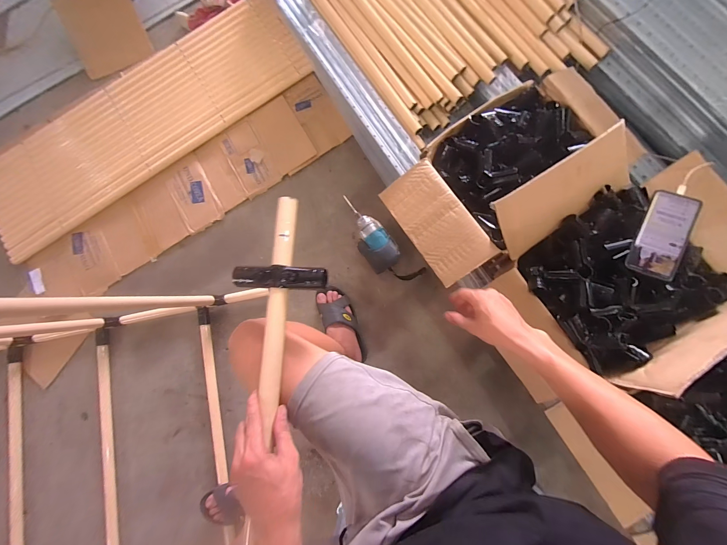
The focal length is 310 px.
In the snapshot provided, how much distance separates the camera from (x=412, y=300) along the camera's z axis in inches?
35.93

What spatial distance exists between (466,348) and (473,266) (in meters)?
0.326

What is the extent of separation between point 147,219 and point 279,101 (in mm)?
594

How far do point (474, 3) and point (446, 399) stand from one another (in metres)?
1.104

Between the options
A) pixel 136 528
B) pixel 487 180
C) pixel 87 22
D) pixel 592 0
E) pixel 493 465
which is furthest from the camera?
pixel 87 22

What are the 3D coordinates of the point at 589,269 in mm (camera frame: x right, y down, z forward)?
(424, -5, 578)

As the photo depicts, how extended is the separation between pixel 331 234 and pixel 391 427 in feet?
2.165

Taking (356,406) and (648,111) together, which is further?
(648,111)

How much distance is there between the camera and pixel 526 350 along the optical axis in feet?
1.374

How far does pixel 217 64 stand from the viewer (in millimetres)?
1058

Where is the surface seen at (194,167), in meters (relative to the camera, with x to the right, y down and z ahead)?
(-0.569, -0.354, 1.047)

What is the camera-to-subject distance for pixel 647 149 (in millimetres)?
848

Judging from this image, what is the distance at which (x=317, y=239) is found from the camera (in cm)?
96.6

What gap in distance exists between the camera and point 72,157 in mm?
1057

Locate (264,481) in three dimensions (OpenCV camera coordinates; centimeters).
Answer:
(-10.9, 22.9, 33.9)

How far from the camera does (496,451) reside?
1.406 ft

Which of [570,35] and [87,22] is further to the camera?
[87,22]

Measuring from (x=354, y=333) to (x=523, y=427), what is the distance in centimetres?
51.2

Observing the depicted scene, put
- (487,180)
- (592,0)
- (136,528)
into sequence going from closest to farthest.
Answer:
(487,180), (592,0), (136,528)

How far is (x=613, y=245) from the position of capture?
0.590 metres

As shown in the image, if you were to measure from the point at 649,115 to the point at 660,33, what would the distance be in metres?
0.178

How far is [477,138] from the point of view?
2.300ft

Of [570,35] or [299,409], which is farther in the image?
[570,35]
